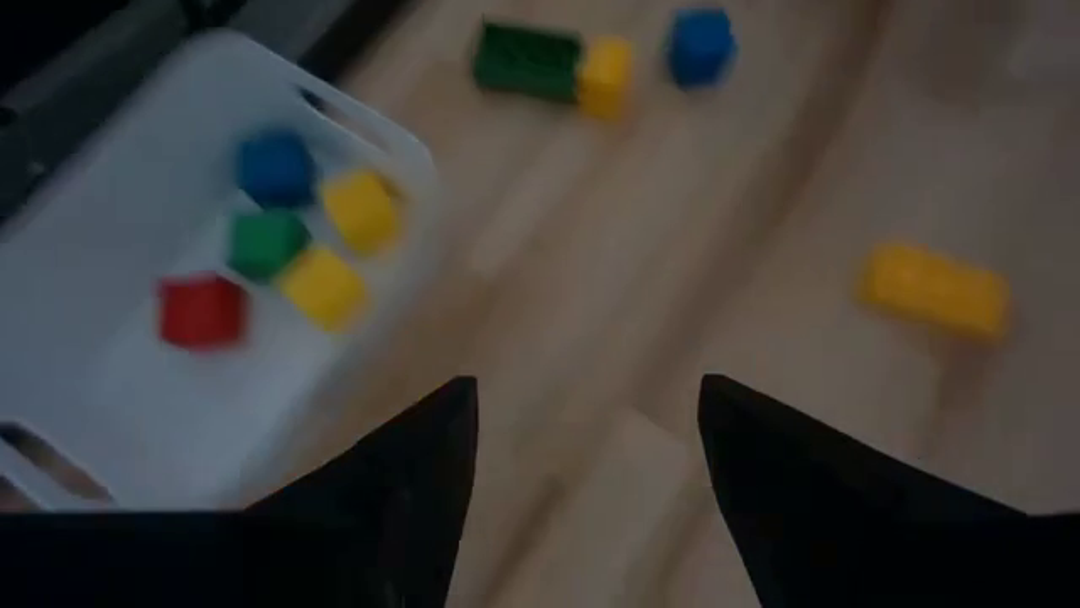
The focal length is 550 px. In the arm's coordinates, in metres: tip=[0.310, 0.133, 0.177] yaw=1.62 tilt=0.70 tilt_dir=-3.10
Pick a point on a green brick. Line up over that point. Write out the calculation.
Green brick: pixel (272, 235)
Where the gripper would land: (563, 467)
Offset right in the image ~ -0.144 m
Offset up in the image ~ 0.106 m
Image right, in the arm's axes = (cos(yaw), sin(yaw)) = (cos(1.62), sin(1.62)) = (-0.049, 0.999)
Image up, in the arm's axes = (-sin(yaw), cos(yaw)) = (-0.999, -0.049)
Move = offset right * image right + offset up * image up = -0.144 * (-0.049, 0.999) + 0.106 * (-0.999, -0.049) = (-0.099, -0.149) m
Goal = tip + move = (0.310, 0.133) + (-0.099, -0.149) = (0.211, -0.016) m
Length of the move = sqrt((-0.099)**2 + (-0.149)**2) = 0.179 m
Lined up already (within 0.02 m)? 0.179 >= 0.02, so no
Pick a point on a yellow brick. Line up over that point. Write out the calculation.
Yellow brick: pixel (321, 284)
Where the gripper would land: (563, 467)
Offset right in the image ~ -0.118 m
Offset up in the image ~ 0.082 m
Image right, in the arm's axes = (cos(yaw), sin(yaw)) = (cos(1.62), sin(1.62)) = (-0.049, 0.999)
Image up, in the arm's axes = (-sin(yaw), cos(yaw)) = (-0.999, -0.049)
Move = offset right * image right + offset up * image up = -0.118 * (-0.049, 0.999) + 0.082 * (-0.999, -0.049) = (-0.076, -0.122) m
Goal = tip + move = (0.310, 0.133) + (-0.076, -0.122) = (0.234, 0.011) m
Length of the move = sqrt((-0.076)**2 + (-0.122)**2) = 0.144 m
Lined up already (within 0.02 m)? 0.144 >= 0.02, so no
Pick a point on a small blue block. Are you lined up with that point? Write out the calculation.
Small blue block: pixel (275, 162)
Where the gripper would land: (563, 467)
Offset right in the image ~ -0.149 m
Offset up in the image ~ 0.148 m
Image right, in the arm's axes = (cos(yaw), sin(yaw)) = (cos(1.62), sin(1.62)) = (-0.049, 0.999)
Image up, in the arm's axes = (-sin(yaw), cos(yaw)) = (-0.999, -0.049)
Move = offset right * image right + offset up * image up = -0.149 * (-0.049, 0.999) + 0.148 * (-0.999, -0.049) = (-0.141, -0.156) m
Goal = tip + move = (0.310, 0.133) + (-0.141, -0.156) = (0.169, -0.023) m
Length of the move = sqrt((-0.141)**2 + (-0.156)**2) = 0.210 m
Lined up (within 0.02 m)? 0.210 >= 0.02, so no
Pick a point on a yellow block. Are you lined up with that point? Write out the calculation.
Yellow block: pixel (928, 287)
Where the gripper would land: (563, 467)
Offset right in the image ~ 0.189 m
Offset up in the image ~ 0.087 m
Image right, in the arm's axes = (cos(yaw), sin(yaw)) = (cos(1.62), sin(1.62)) = (-0.049, 0.999)
Image up, in the arm's axes = (-sin(yaw), cos(yaw)) = (-0.999, -0.049)
Move = offset right * image right + offset up * image up = 0.189 * (-0.049, 0.999) + 0.087 * (-0.999, -0.049) = (-0.096, 0.185) m
Goal = tip + move = (0.310, 0.133) + (-0.096, 0.185) = (0.214, 0.318) m
Length of the move = sqrt((-0.096)**2 + 0.185**2) = 0.208 m
Lined up (within 0.02 m)? 0.208 >= 0.02, so no
